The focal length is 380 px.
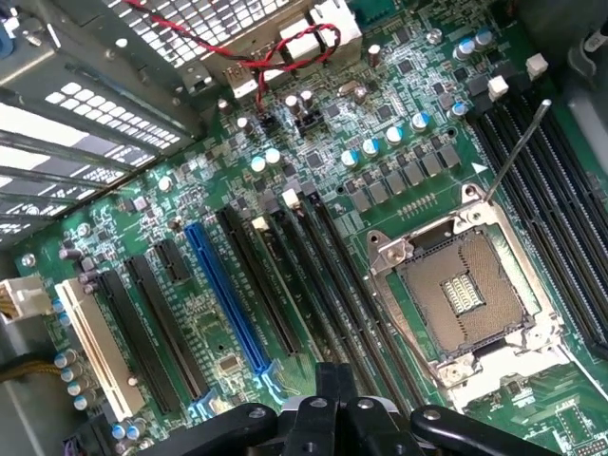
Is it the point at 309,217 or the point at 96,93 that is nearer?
the point at 96,93

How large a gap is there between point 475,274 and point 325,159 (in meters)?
0.102

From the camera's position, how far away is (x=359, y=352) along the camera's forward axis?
0.207 m

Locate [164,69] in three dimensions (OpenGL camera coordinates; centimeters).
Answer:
(-6.5, 7.6, -17.4)

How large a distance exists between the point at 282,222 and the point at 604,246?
0.554 ft

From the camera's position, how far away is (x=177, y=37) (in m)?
0.158

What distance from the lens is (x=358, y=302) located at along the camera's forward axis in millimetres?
207

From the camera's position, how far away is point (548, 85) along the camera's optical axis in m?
0.193

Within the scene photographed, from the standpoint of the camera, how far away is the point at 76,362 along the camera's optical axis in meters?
0.226

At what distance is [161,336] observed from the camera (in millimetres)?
213

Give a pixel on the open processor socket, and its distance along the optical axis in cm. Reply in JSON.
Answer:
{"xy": [462, 294], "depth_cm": 20.1}

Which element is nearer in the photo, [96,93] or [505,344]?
[96,93]

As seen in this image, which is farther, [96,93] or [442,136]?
[442,136]

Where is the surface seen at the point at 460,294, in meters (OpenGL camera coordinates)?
(0.085, -0.033, -0.201)

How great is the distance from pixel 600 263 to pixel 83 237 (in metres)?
0.288

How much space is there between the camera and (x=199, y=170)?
0.713ft

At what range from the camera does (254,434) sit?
8.7 centimetres

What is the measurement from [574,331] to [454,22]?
0.177m
